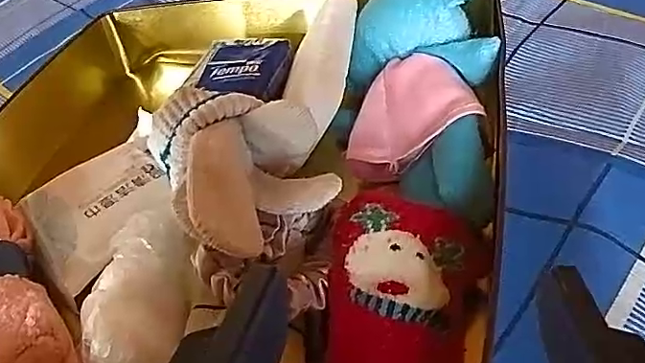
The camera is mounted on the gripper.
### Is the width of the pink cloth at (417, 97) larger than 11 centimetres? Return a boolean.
false

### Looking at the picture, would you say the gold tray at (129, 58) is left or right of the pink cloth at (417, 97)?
left

